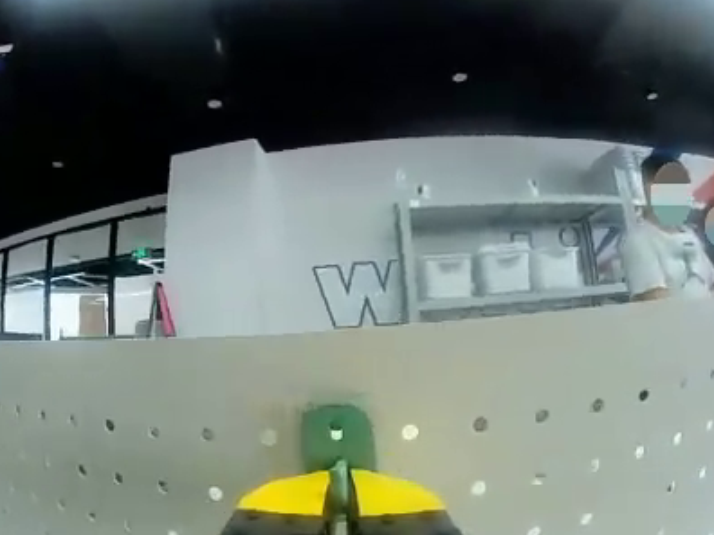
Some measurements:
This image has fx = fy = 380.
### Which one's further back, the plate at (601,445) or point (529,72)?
point (529,72)

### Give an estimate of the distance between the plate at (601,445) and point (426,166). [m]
2.827 meters

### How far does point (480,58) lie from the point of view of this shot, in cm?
217.3 centimeters

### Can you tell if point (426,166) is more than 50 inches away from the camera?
yep

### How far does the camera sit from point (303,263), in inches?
107.3 inches

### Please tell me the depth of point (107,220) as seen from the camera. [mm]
3496 millimeters

